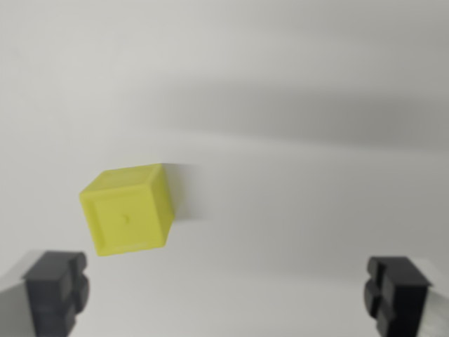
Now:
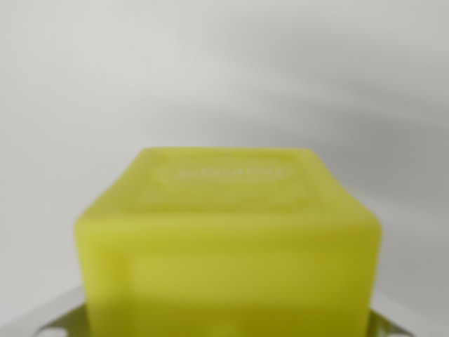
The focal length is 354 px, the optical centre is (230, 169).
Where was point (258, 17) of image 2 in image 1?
[140, 86]
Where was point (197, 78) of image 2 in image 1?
[90, 160]
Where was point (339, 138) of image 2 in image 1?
[262, 196]
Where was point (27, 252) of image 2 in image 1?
out of view
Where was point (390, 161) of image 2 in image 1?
[324, 211]
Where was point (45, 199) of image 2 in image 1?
out of view
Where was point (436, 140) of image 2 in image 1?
[371, 182]
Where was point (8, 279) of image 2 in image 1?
out of view
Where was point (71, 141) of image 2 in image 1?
out of view
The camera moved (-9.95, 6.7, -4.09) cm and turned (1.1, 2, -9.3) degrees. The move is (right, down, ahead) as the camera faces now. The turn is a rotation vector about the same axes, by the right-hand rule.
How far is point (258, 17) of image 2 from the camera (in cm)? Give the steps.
Match in image 1: (140, 86)
Lens distortion: small
With the camera's turn undone = (140, 86) rotated by (-1.1, -2, 9.3) degrees = (141, 78)
Disparity in x = 141 − 258 = -117 px
Pixels from centre = 141 − 230 = -89 px
Depth = (focal length × move right − pixels from centre × move ahead) / disparity = (354 × (-9.95) − (-89) × (-4.09)) / (-117) = (-3522.3 − 364.01) / (-117) = -3886.31 / (-117) = 33.2 cm
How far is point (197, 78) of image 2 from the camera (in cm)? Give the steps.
Match in image 1: (90, 160)
Lens distortion: small
With the camera's turn undone = (90, 160) rotated by (-1.1, -2, 9.3) degrees = (79, 143)
Disparity in x = 79 − 197 = -118 px
Pixels from centre = 79 − 230 = -151 px
Depth = (focal length × move right − pixels from centre × move ahead) / disparity = (354 × (-9.95) − (-151) × (-4.09)) / (-118) = (-3522.3 − 617.59) / (-118) = -4139.89 / (-118) = 35.1 cm
